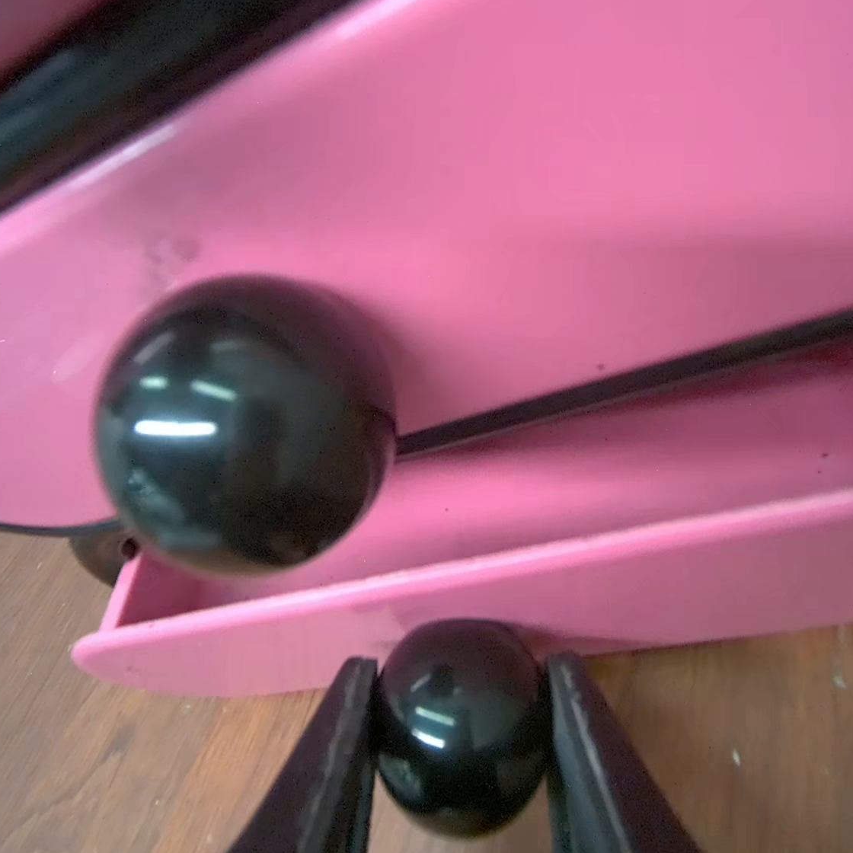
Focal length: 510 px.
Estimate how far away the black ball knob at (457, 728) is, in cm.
8.0
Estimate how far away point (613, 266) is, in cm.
6.1
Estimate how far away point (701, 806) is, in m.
0.091
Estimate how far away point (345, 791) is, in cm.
7.0
